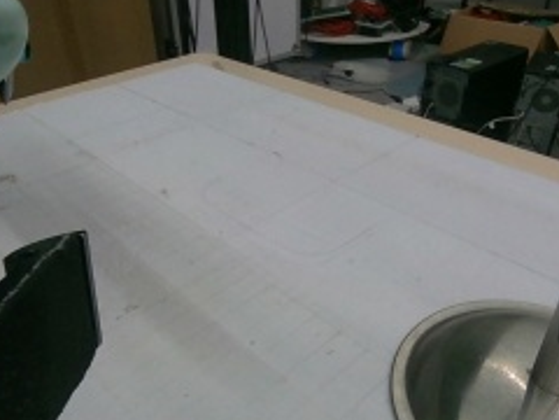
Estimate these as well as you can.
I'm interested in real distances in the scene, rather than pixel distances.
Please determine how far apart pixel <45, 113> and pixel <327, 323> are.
about 18.5 inches

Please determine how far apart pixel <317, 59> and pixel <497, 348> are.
about 116.7 inches

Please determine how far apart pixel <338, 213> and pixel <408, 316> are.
about 4.7 inches

